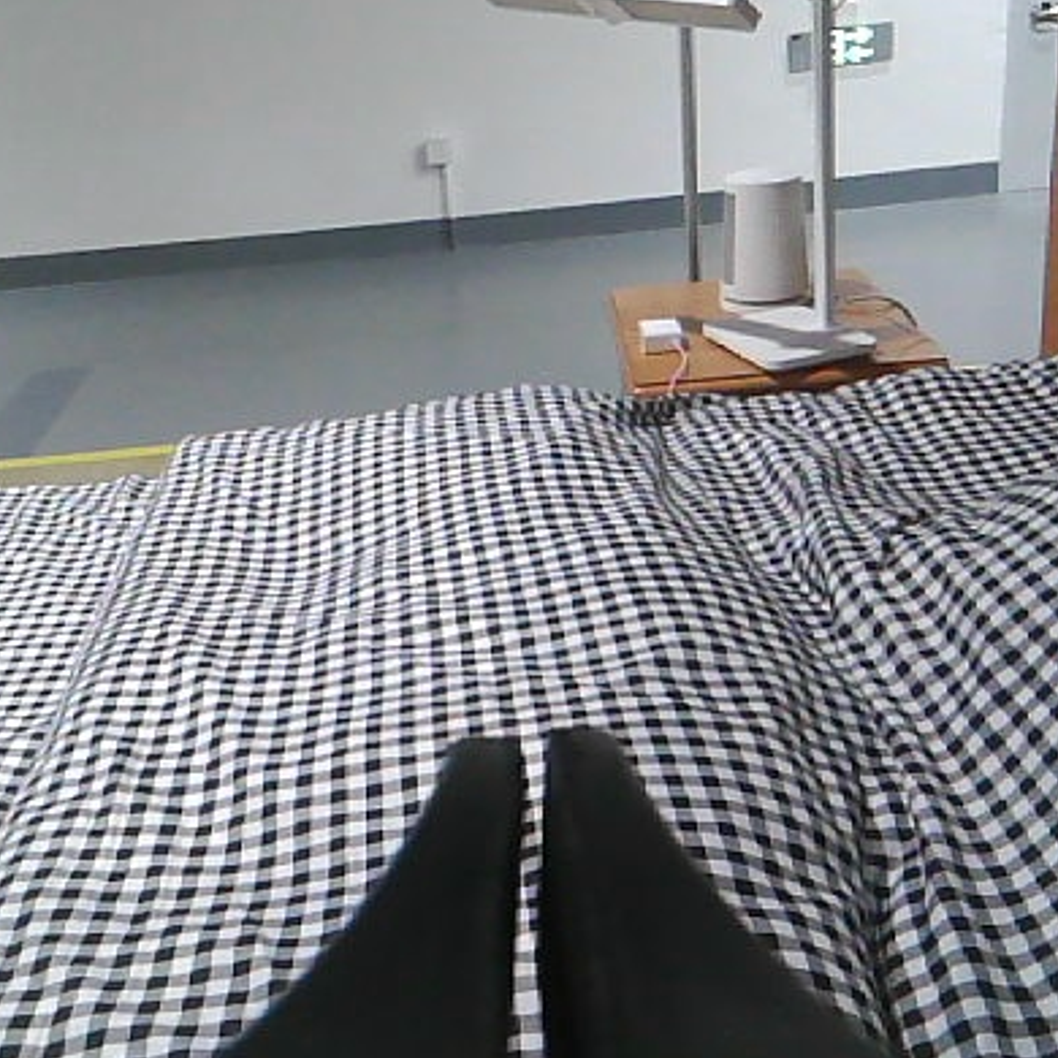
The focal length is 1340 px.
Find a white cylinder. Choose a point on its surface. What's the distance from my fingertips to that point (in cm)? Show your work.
Where the fingertips would meet: at (530, 836), depth ≈ 12.0 cm
White cylinder: at (766, 269), depth ≈ 190.2 cm
Ahead = object depth − fingertip depth = 190.2 − 12.0 = 178.2 cm
Right of the fingertips ≈ 33.6 cm
Down from the fingertips ≈ -36.0 cm
Distance = √(ahead² + right² + down²) = √(178.2² + 33.6² + (-36.0)²) = 184.9 cm
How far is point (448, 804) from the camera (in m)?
0.107
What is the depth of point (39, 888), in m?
0.745
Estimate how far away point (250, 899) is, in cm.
72.0
